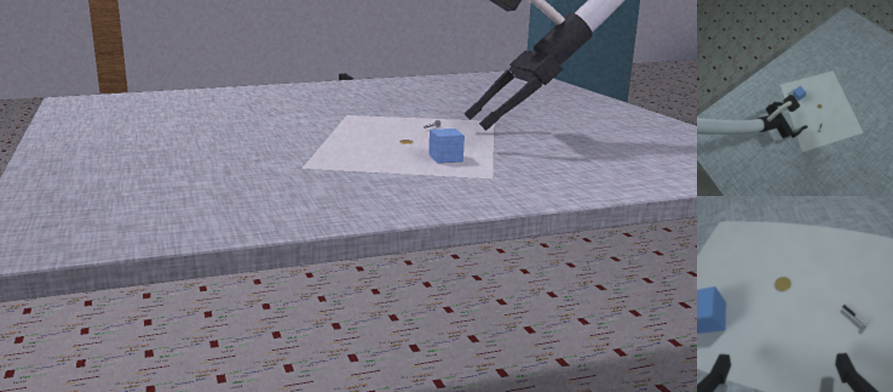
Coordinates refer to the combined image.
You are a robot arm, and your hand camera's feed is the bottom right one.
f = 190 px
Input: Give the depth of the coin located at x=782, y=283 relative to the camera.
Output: 10 inches
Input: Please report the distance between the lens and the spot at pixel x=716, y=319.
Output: 8 inches
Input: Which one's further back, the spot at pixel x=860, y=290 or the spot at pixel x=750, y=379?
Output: the spot at pixel x=860, y=290
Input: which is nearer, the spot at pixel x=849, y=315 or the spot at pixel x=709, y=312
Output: the spot at pixel x=709, y=312
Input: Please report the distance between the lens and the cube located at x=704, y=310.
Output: 7 inches
